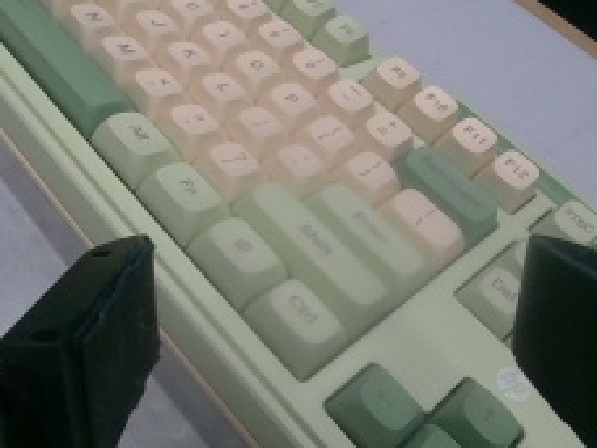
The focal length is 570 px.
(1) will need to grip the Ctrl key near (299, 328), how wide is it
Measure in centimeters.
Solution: Probably around 2.2 centimeters.
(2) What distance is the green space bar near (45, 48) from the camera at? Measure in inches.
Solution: Its depth is about 6.9 inches.
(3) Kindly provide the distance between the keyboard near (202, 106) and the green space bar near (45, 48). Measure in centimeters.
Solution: Straight line: 5.0 centimeters.
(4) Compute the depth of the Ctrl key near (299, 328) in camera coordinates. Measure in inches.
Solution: Depth: 5.5 inches.
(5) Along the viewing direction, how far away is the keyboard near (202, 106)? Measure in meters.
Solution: Around 0.185 meters.
